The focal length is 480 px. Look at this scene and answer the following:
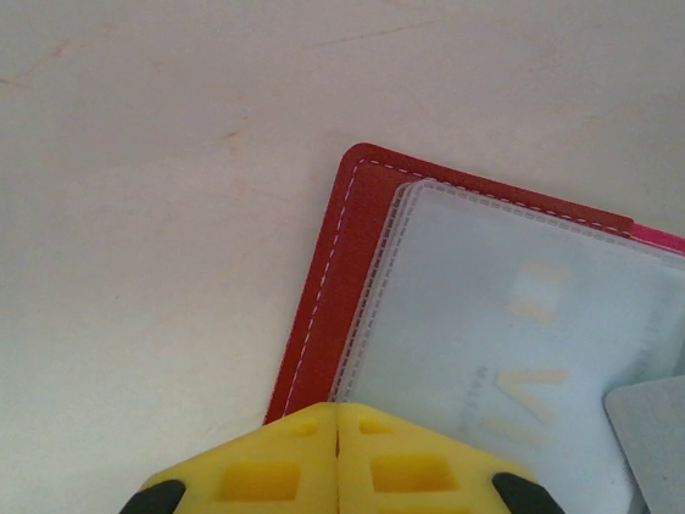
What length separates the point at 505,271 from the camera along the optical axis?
0.10m

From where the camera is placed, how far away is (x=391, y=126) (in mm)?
103

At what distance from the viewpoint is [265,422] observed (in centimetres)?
10.0

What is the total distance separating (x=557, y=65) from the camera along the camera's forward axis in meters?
0.10

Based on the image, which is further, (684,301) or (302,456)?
(684,301)

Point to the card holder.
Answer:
[343,274]

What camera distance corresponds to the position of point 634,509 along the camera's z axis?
0.10m

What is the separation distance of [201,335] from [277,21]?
2.75 inches

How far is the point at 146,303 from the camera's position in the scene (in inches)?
3.95

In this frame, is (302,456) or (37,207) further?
(37,207)

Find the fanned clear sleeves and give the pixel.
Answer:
(489, 311)

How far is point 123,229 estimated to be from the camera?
0.330ft

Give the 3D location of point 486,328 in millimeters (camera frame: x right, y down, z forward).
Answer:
(29, 14, 96)

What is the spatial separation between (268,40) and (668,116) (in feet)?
0.29

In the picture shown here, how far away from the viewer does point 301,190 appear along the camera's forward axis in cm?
10.2

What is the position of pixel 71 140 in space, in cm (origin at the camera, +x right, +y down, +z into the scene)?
(-5.8, -2.5, 10.1)

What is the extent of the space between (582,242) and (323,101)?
0.06 meters

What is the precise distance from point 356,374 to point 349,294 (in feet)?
0.05
